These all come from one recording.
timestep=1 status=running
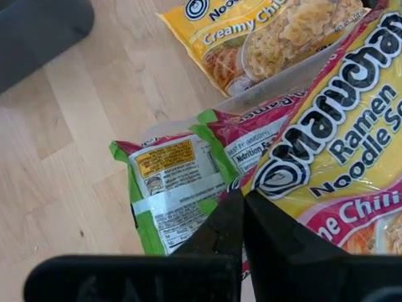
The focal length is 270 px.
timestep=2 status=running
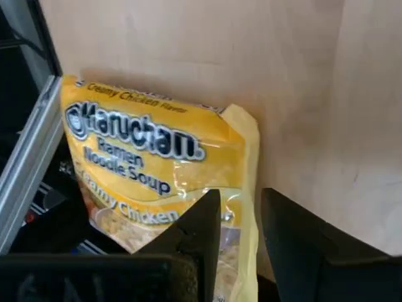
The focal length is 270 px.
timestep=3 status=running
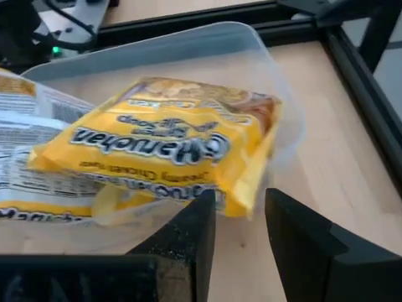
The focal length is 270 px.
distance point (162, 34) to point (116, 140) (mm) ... 262
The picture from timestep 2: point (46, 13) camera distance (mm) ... 189
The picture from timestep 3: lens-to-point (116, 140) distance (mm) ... 152
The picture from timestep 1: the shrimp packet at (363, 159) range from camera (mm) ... 108
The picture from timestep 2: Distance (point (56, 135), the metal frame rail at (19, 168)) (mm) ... 34
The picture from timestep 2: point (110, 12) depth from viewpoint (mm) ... 148
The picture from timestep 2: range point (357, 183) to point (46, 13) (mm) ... 216
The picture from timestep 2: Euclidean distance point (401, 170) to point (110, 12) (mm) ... 155
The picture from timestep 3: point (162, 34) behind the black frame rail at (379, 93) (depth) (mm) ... 131
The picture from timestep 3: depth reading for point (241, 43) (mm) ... 326
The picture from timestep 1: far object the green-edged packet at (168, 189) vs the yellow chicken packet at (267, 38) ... yellow chicken packet
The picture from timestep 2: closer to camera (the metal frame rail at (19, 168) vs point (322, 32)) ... point (322, 32)
